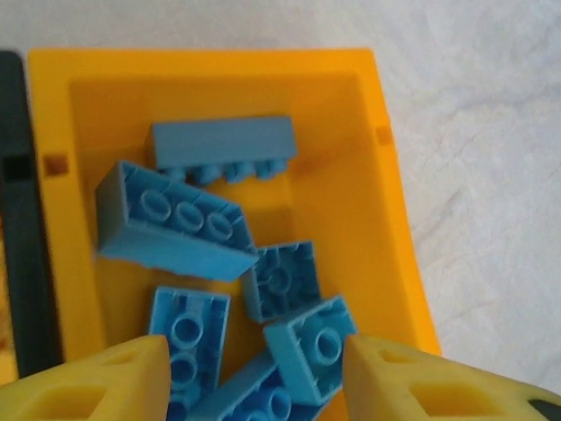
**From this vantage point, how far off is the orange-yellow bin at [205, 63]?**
Around 14.0 cm.

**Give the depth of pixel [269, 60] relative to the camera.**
Around 14.9 cm.

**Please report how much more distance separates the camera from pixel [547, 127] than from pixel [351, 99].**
Around 14.5 cm.

